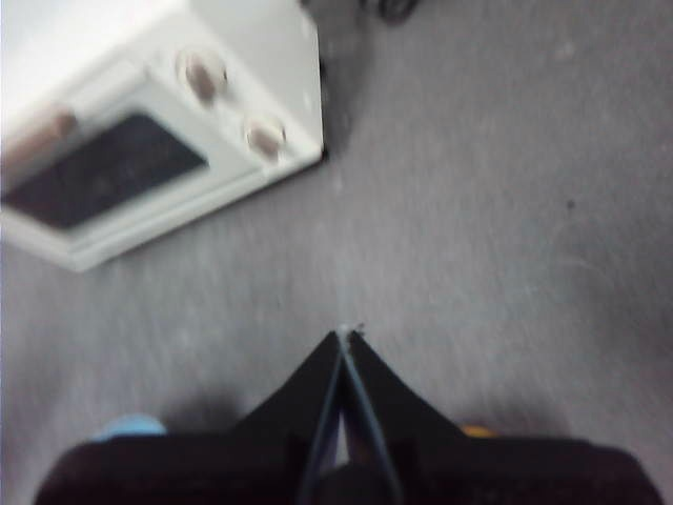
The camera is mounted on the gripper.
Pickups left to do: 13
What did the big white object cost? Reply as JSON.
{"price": null, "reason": "can't tell from the photo"}
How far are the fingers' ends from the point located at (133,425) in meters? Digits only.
0.310
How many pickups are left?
13 pickups left
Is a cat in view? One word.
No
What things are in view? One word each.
Oven, knobs, handle, gripper
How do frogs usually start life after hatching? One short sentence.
Most frogs start life as tadpoles.
